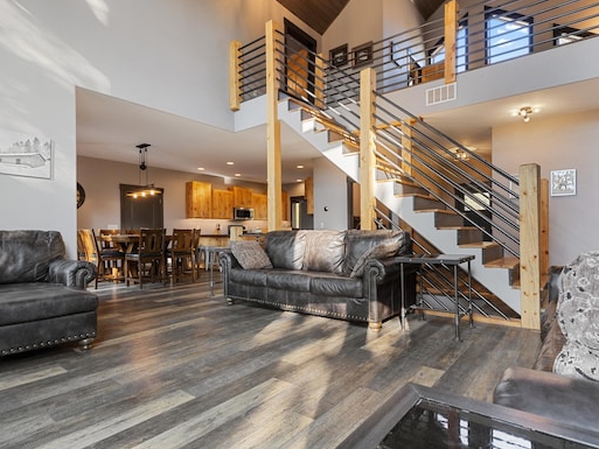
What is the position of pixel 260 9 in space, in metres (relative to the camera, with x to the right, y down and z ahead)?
(-0.71, -4.10, 6.86)

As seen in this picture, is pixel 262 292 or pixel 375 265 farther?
pixel 262 292

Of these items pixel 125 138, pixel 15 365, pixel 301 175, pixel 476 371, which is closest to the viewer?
pixel 476 371

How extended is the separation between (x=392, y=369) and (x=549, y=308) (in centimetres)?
106

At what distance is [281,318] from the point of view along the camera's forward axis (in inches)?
144

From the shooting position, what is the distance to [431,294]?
12.8 feet

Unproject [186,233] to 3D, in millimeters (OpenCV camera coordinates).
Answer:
(-2054, 182, 6597)

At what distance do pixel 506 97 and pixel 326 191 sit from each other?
4081 mm

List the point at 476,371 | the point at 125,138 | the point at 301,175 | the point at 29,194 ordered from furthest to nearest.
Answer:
the point at 301,175
the point at 125,138
the point at 29,194
the point at 476,371

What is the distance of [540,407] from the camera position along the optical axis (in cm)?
86

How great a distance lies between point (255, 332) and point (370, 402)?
5.21 ft

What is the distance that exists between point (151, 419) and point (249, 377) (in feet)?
1.99

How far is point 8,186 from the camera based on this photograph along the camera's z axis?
3839 mm

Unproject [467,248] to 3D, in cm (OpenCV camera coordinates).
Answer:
(177, 26, 351)

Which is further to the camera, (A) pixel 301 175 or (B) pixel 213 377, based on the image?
(A) pixel 301 175

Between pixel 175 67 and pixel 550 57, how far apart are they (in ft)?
16.1

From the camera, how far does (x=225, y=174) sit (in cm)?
1031

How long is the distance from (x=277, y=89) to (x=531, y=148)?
4055 mm

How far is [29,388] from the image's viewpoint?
218 centimetres

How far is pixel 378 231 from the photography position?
151 inches

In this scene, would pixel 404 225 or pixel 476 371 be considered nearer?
pixel 476 371

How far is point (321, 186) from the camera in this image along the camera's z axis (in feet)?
25.4

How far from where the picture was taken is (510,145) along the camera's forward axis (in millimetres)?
5414
